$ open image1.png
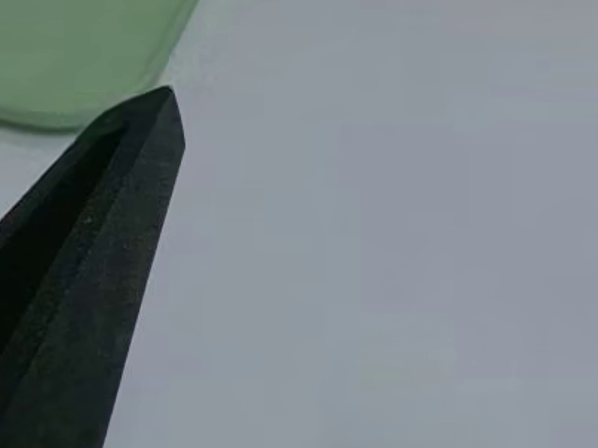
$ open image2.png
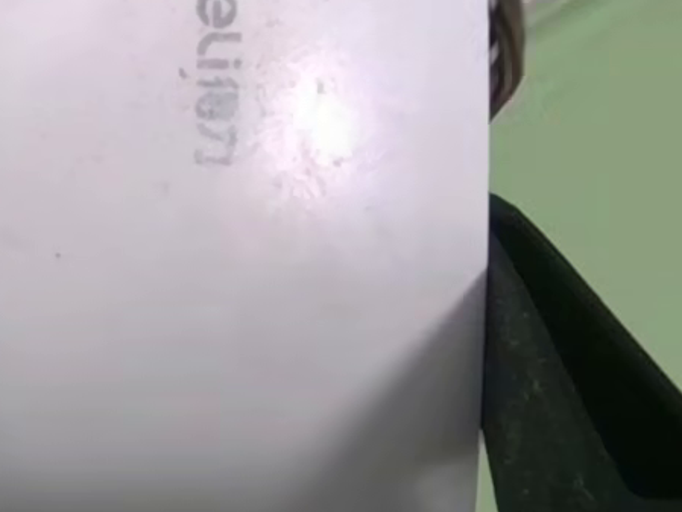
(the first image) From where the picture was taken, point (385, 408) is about 0.29 m away.
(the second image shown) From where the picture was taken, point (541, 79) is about 0.35 m away.
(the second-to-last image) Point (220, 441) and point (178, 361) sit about 0.03 m from each other.
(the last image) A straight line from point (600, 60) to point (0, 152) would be 0.28 m long.
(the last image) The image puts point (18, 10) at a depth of 0.11 m.
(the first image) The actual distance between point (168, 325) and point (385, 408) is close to 0.07 m.
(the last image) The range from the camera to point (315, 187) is 0.12 m.
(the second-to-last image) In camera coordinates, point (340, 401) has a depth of 0.30 m.
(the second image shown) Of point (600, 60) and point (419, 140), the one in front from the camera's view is point (419, 140).
